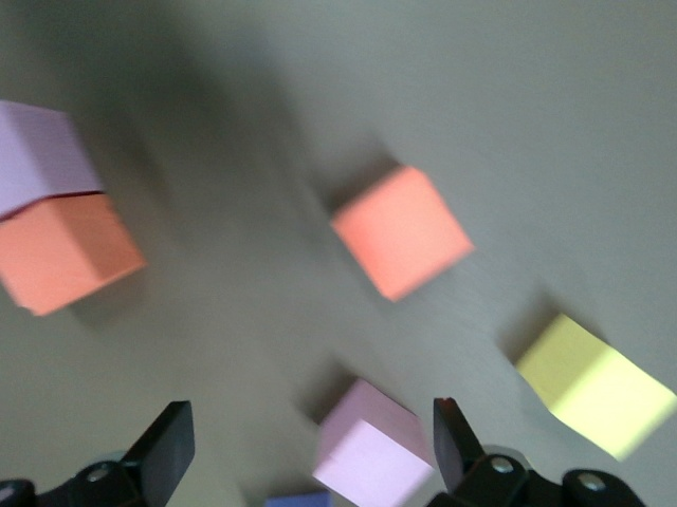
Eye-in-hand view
What's the camera depth reading for the point at 125,302? Answer in cm. Reply in plain English. Roughly 32.9 centimeters from the viewpoint.
distance camera the point at 123,126
Answer in cm. Reply in plain English. The point at 123,126 sits about 29.9 centimeters away.
What's the length of the vector from the point at 291,49 to the point at 456,490? Answer in cm. Reply in plain English. The distance is about 28.3 centimeters.
